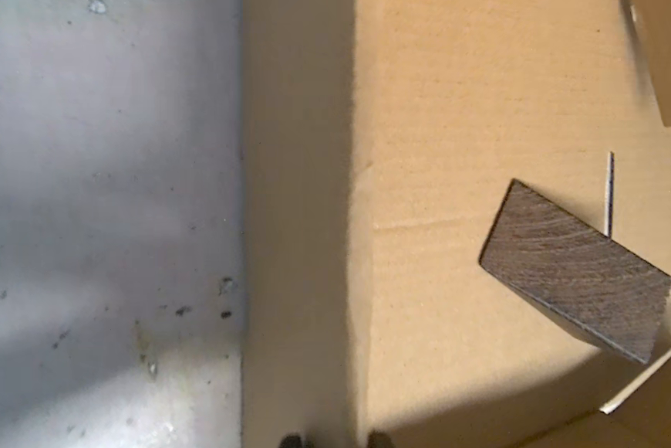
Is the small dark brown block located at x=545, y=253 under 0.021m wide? No
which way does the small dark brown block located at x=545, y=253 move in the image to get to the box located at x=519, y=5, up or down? up
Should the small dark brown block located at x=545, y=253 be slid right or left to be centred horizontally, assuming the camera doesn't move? left
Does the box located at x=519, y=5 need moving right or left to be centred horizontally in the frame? left
